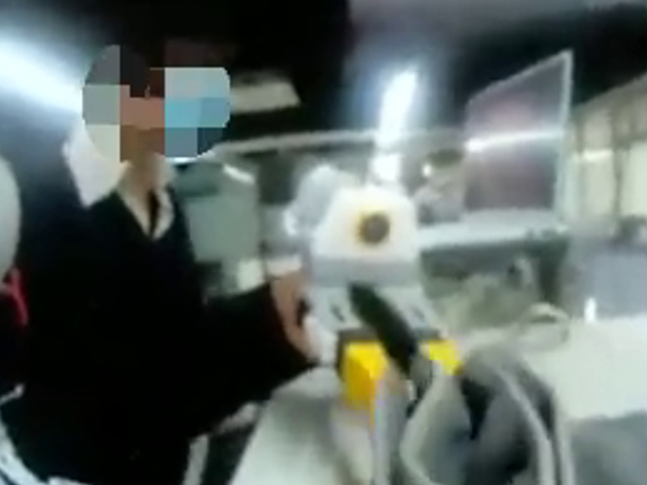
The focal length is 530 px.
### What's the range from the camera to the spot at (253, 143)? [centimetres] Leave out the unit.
475

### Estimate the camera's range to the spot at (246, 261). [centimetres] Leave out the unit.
456

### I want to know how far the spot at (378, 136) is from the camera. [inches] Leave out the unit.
178

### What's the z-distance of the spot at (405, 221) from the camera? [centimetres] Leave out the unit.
36

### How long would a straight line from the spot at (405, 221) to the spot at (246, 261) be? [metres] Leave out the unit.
4.26

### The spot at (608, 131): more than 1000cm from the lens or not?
nope

